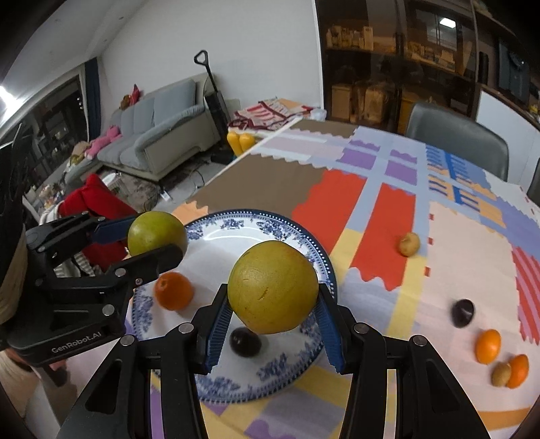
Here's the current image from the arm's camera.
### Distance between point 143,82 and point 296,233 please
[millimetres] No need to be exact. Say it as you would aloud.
three thousand two hundred forty-eight millimetres

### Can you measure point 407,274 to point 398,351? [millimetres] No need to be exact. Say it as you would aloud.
one hundred fifty-eight millimetres

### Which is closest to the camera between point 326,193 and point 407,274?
point 407,274

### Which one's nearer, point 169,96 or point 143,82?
point 169,96

